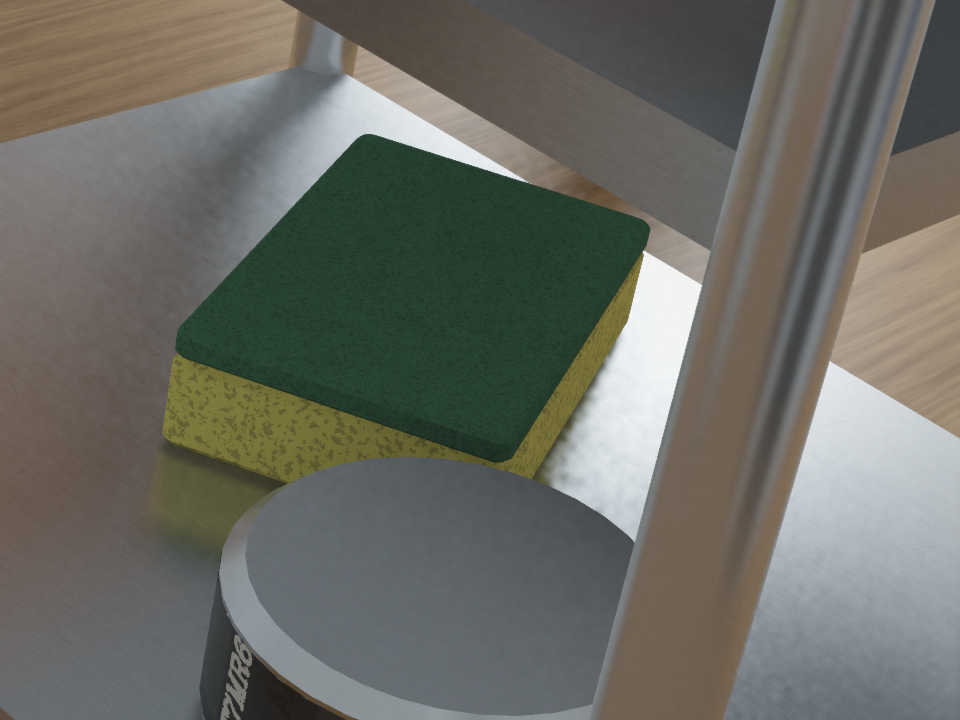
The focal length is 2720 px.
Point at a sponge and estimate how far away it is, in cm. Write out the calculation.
Location: (406, 321)
Opposite edges: (227, 276), (585, 389)
Apparent size = sqrt((585 - 227)**2 + (389 - 276)**2) = 375 px
Actual size ~ 8.6 cm
Distance from the camera = focal length * actual size / apparent size = 2720 * 8.6 / 375 = 62.4 cm
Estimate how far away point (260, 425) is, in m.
0.56
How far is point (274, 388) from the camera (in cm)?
55.1
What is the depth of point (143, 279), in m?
0.62
